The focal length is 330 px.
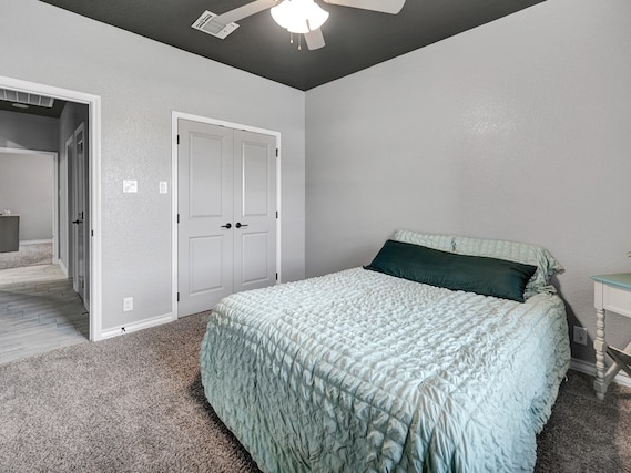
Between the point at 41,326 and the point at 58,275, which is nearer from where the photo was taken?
the point at 41,326

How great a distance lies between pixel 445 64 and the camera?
9.25 feet

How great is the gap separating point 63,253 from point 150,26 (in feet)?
15.0

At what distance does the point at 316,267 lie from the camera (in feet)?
13.8

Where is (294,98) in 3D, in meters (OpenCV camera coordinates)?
(-0.26, -1.75, 4.14)

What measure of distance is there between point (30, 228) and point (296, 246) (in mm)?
8305

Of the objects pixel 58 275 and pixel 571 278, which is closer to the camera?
pixel 571 278

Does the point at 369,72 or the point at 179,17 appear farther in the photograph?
the point at 369,72

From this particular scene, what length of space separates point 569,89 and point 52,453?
11.9 feet

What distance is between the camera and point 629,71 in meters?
1.94

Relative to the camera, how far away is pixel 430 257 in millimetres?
2512

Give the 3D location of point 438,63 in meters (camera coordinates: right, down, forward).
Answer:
(1.11, -1.55, 2.86)

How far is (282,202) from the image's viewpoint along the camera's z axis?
4.13 m

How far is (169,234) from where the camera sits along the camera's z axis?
10.5 ft

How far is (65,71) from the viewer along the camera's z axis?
2.60 meters

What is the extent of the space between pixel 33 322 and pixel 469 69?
15.1 feet

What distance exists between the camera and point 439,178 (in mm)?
2894

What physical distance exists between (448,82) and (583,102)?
1042 millimetres

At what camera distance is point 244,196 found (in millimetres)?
3764

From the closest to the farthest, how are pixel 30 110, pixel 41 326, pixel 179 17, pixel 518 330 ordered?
pixel 518 330 < pixel 179 17 < pixel 41 326 < pixel 30 110

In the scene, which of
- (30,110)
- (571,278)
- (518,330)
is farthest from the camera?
(30,110)

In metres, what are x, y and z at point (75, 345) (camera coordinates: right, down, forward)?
(-1.93, 0.88, 2.73)

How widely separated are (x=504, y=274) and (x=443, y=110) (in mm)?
1571
